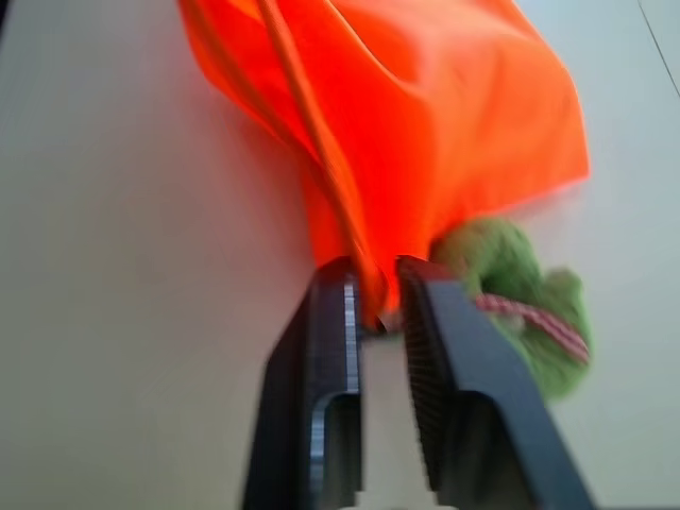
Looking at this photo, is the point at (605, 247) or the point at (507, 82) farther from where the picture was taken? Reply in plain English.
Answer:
The point at (605, 247) is further away.
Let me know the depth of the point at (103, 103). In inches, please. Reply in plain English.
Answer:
5.7 inches, roughly.
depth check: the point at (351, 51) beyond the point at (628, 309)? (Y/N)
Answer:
N
